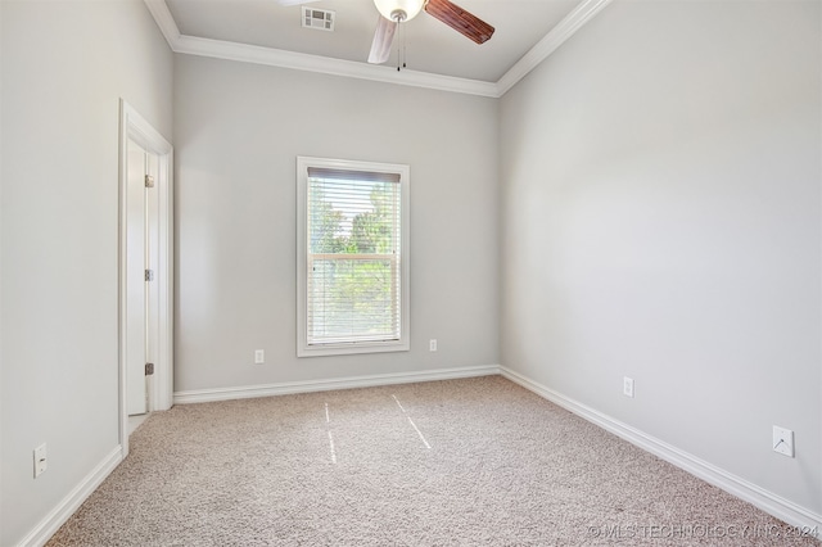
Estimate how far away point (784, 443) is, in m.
1.748
